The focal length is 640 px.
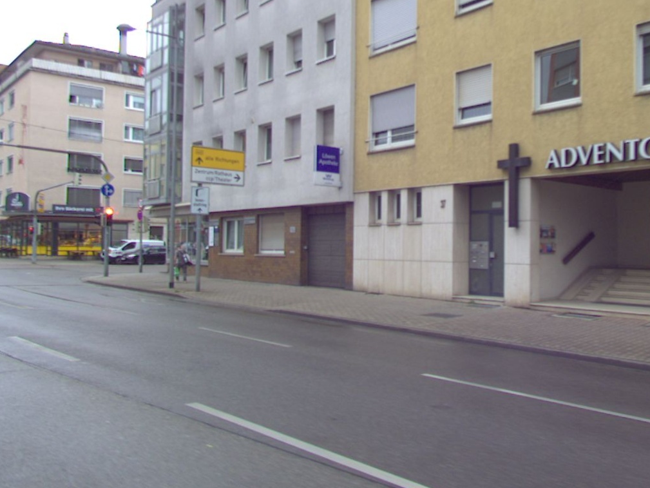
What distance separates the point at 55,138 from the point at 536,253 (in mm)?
48956

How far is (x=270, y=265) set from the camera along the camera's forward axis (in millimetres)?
23962

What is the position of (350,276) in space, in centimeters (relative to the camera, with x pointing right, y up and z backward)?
(81, -99, -2016)

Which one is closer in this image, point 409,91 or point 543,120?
point 543,120

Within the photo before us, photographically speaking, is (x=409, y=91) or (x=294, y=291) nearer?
(x=409, y=91)

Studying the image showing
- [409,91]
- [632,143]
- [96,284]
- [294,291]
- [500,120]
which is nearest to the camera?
[632,143]

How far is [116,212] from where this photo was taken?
5748cm

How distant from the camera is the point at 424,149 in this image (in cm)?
1745

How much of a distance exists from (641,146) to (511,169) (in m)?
3.16

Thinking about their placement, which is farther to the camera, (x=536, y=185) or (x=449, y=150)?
(x=449, y=150)

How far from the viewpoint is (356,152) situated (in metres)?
19.9

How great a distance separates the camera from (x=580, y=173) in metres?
13.8

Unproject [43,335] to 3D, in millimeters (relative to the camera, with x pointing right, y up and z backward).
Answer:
(-4633, -1469, -11165)

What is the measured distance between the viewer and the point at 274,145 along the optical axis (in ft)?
77.0

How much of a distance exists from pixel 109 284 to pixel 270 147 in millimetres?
8733

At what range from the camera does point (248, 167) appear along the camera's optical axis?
24.8 metres

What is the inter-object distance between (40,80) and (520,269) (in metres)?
49.7

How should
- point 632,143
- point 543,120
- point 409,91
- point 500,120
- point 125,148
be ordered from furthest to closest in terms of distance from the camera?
point 125,148, point 409,91, point 500,120, point 543,120, point 632,143

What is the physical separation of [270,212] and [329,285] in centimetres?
400

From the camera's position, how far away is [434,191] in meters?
17.2

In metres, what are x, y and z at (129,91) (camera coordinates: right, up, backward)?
(-17.17, 13.14, -58.30)

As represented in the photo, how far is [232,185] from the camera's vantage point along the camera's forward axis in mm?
22347

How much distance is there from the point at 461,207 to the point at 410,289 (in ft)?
9.00
